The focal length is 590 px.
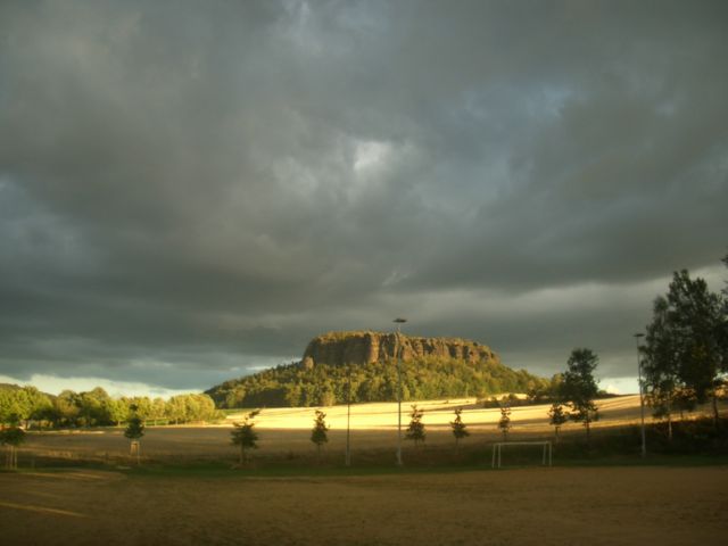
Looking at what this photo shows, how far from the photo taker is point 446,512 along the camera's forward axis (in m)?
22.9

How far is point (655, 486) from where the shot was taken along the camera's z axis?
30.5 metres

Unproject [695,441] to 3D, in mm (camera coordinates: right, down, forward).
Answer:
(34522, 17587, 61031)

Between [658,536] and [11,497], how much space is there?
2785 cm

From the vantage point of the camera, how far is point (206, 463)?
60.4 meters

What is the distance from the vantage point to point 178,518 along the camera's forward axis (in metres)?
21.7

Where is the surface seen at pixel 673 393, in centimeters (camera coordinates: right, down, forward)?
(3473, 1345, 6569)

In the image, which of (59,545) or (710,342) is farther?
(710,342)

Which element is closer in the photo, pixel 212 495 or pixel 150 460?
pixel 212 495

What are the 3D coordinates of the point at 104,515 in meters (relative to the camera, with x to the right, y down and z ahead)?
(-9.84, 9.20, 22.20)

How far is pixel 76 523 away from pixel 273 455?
48.9 metres

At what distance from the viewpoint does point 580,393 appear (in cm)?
6550

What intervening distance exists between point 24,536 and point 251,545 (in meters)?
7.41

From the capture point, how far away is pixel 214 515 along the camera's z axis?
22375 millimetres

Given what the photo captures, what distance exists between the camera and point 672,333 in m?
68.1

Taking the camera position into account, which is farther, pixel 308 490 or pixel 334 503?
pixel 308 490

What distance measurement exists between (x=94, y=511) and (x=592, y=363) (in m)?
57.6

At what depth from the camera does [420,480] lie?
39.5m

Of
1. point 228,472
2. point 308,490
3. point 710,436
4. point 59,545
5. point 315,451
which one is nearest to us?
point 59,545

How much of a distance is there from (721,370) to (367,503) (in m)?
52.5

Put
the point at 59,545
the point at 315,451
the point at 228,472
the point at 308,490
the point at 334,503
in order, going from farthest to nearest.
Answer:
the point at 315,451, the point at 228,472, the point at 308,490, the point at 334,503, the point at 59,545

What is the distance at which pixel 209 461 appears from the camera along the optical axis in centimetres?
6209

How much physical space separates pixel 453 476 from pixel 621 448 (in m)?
29.1
